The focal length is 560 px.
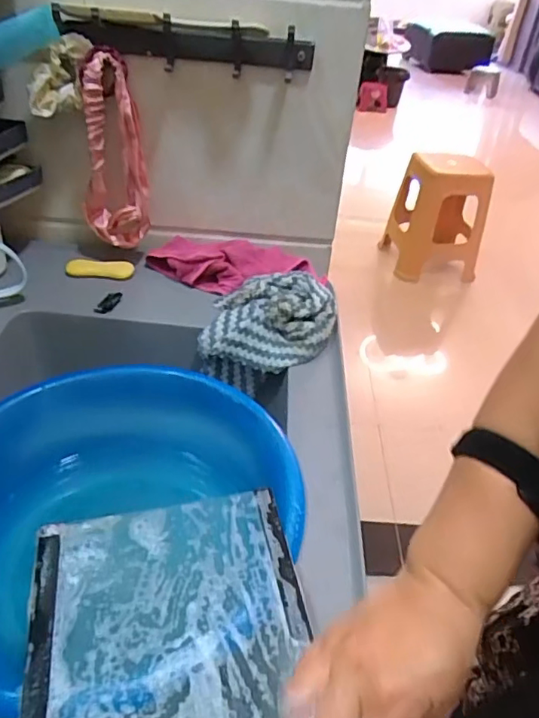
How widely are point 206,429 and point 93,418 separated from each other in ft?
0.402

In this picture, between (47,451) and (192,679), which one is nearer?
(192,679)

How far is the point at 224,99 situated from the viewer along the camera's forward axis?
26.22 inches

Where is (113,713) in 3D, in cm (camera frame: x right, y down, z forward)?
(-9.5, 21.5, 34.8)

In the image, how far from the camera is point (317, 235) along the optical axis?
790 mm

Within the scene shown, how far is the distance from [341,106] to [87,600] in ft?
1.926

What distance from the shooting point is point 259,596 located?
40.7 centimetres

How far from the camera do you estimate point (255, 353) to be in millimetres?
661

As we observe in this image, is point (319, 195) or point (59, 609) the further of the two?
point (319, 195)

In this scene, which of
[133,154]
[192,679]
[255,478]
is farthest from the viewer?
[133,154]

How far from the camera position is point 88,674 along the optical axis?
14.31 inches

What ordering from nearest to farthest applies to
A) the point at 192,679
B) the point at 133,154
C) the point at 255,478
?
the point at 192,679
the point at 255,478
the point at 133,154

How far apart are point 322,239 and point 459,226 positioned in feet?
5.860

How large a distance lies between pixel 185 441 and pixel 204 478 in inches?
1.81

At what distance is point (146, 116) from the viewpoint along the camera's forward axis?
2.222ft

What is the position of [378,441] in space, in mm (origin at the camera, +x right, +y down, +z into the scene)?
(305, 229, 1581)

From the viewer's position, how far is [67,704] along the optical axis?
0.351m

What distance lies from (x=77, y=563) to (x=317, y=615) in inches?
7.20

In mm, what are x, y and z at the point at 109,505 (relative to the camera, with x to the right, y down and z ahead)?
(-173, 158, 615)

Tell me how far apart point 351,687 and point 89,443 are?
401 millimetres

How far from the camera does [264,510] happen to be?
462 millimetres

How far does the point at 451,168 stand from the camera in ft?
6.980

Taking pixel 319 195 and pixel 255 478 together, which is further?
pixel 319 195
